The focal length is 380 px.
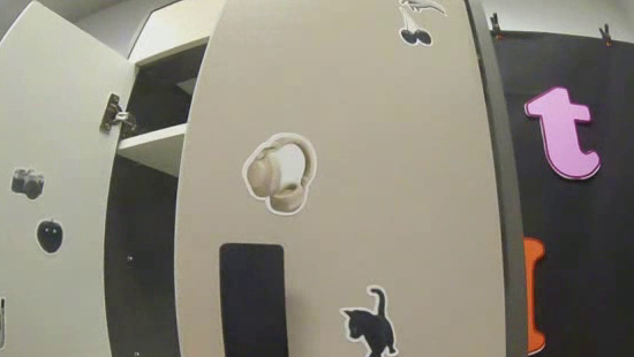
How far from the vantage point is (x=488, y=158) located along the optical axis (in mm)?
283

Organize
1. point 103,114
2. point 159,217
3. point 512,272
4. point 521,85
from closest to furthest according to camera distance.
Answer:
point 512,272 < point 103,114 < point 159,217 < point 521,85

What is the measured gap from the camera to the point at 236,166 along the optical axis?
0.193 meters

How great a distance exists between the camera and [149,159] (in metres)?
0.556

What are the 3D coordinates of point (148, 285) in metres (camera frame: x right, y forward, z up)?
(-0.295, 0.556, -0.187)

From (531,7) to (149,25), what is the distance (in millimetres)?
1513

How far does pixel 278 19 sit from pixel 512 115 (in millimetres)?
803

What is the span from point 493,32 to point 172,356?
1238 millimetres

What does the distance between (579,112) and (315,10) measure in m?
0.867

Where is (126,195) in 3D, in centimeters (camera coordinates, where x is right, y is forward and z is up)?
(-30.6, 53.1, -1.8)

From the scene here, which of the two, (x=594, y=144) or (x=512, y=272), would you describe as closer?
(x=512, y=272)

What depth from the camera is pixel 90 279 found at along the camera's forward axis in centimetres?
41.9

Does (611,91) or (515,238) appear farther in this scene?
(611,91)

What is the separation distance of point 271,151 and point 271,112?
0.089ft

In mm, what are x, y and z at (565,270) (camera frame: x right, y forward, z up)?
(570, 683, -229)

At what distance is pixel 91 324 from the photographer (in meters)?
0.400

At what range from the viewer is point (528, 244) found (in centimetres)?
73.6

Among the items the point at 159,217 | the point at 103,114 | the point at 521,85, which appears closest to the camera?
the point at 103,114

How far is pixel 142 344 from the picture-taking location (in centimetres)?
50.2

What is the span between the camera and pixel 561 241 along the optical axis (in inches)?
27.81

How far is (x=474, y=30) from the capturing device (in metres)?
0.333

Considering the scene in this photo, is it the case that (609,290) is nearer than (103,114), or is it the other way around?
(103,114)

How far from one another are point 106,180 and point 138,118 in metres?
0.132
